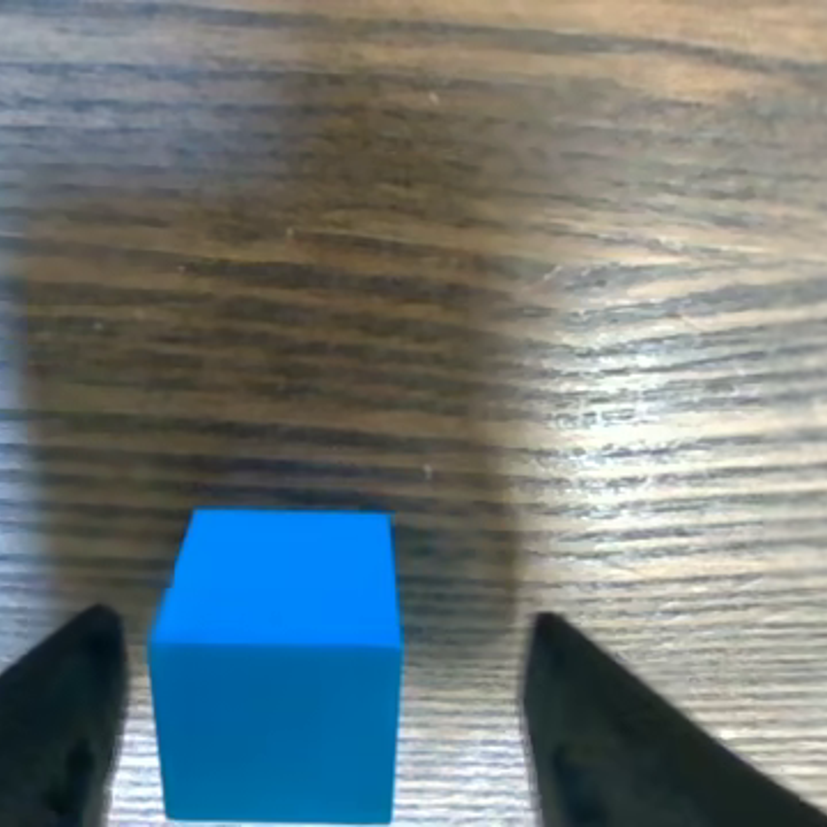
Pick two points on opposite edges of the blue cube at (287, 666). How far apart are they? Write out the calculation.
True size ≈ 2.5 cm
Edges: (149, 663), (400, 669)
Size in the image = √((400 - 149)² + (669 - 663)²) = 251 px
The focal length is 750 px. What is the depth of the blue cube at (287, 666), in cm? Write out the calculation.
Depth = focal length × true size / size in the image = 750 × 2.5 / 251 = 7.5 cm
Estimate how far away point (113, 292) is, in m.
0.088
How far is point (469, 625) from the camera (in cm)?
10.5
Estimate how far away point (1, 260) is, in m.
0.087
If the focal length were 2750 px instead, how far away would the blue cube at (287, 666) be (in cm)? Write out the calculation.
Depth = focal length × true size / size in the image = 2750 × 2.5 / 251 = 27.4 cm
